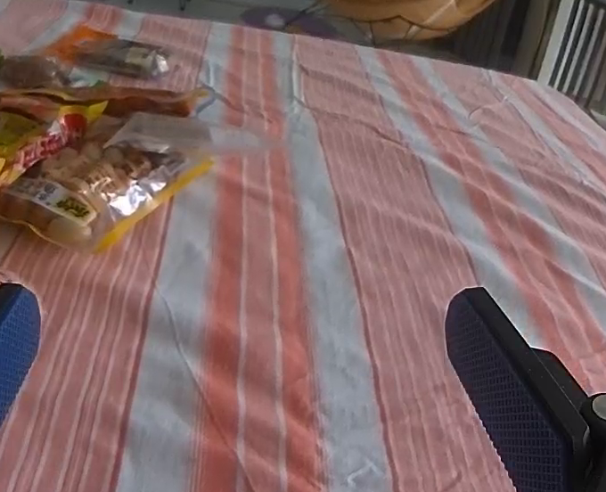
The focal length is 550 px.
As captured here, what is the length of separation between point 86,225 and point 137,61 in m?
0.250

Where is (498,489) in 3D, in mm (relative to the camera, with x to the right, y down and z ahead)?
(84, 106, 208)

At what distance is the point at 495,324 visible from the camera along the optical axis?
10.0 centimetres

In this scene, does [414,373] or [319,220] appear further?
[319,220]

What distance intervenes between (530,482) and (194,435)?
152 millimetres

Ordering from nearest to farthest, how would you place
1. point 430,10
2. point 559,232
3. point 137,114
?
point 137,114 → point 559,232 → point 430,10

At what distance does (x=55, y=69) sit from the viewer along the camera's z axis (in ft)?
1.322

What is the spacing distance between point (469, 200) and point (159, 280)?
9.45 inches

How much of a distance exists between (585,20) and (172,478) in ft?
7.692

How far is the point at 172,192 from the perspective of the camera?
328 millimetres

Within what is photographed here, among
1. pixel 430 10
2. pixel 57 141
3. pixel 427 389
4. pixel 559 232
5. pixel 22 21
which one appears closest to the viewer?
pixel 427 389

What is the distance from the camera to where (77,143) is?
1.007ft

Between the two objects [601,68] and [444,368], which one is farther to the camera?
[601,68]

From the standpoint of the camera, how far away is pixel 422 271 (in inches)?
12.61

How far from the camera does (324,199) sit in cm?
36.3

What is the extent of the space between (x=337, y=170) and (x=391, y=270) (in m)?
0.110

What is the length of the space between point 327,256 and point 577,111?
1.719 feet

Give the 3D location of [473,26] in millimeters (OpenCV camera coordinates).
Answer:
(847, -1014, 2403)

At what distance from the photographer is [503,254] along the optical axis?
349 mm

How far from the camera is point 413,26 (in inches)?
69.85

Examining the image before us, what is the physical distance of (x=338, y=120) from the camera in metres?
0.469

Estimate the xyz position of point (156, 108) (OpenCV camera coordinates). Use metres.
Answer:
(-0.099, -0.092, 0.353)

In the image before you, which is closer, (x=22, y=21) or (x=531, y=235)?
(x=531, y=235)
